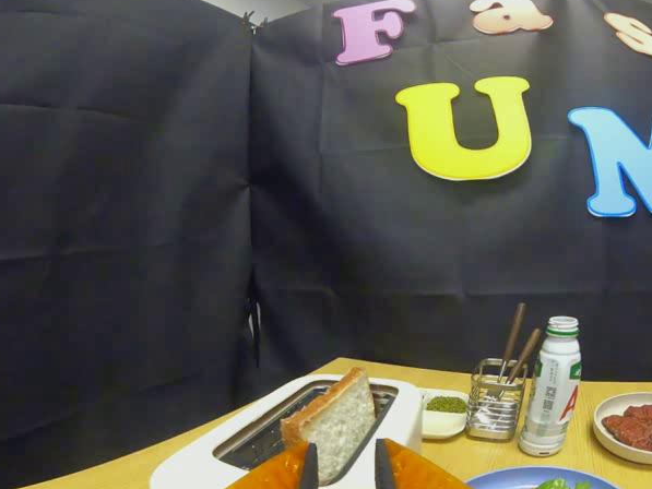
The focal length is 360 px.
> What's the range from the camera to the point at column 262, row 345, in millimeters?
1033 millimeters
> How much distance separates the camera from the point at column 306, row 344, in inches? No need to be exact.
37 inches
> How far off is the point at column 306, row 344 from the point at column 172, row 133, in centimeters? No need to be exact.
75 centimeters
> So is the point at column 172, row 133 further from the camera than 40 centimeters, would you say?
Yes
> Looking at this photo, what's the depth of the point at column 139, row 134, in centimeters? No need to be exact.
76 centimeters
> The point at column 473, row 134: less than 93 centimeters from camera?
Yes
